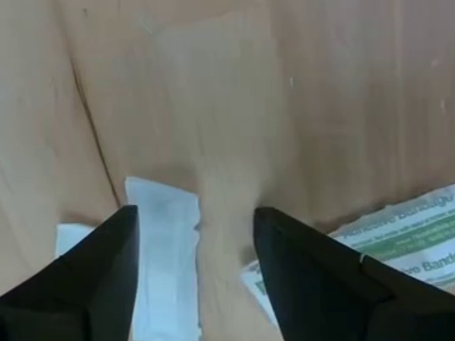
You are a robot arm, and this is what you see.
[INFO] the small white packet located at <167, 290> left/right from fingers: 11 mm left
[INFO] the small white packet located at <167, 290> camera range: 119 mm
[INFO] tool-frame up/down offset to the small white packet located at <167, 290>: 22 mm down
